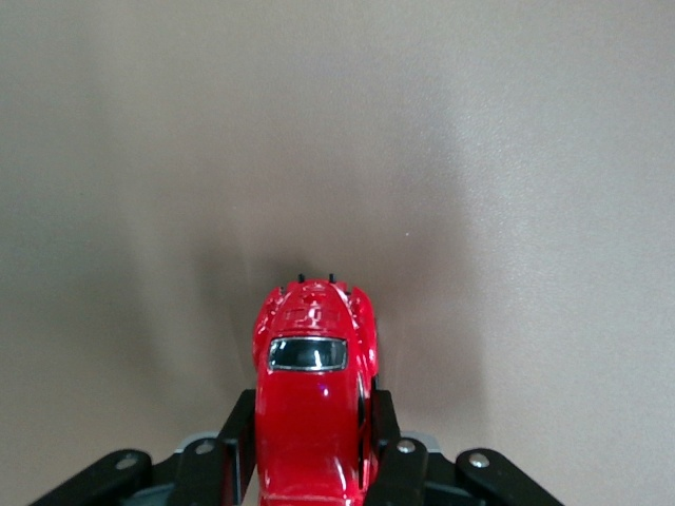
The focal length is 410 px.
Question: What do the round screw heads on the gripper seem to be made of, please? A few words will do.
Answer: Shiny, silvery metal

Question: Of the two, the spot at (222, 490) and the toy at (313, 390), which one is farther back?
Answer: From the camera's viewpoint, the farther of the spot at (222, 490) and the toy at (313, 390) is the toy at (313, 390).

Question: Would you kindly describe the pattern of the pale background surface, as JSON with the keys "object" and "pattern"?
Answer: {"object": "background surface", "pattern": "plain"}

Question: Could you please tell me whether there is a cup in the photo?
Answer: No, there is no cup in the photo.

